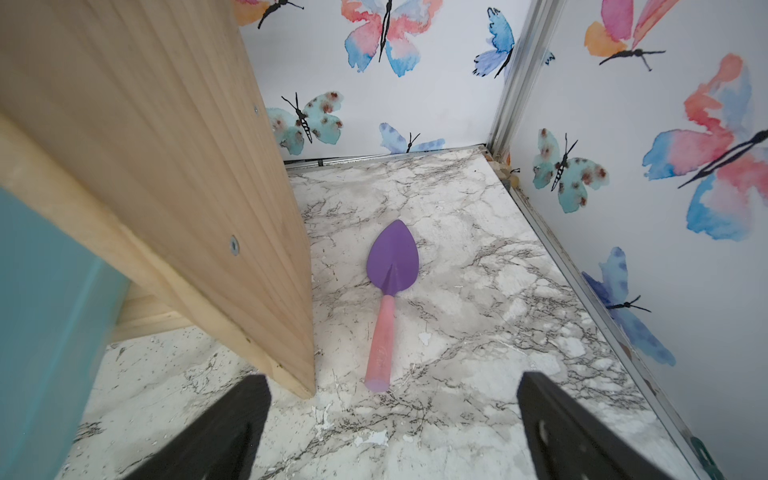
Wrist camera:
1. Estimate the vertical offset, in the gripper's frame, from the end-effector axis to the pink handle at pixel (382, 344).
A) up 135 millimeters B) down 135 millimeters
B) down 135 millimeters
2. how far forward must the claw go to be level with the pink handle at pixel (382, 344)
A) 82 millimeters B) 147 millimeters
B) 147 millimeters
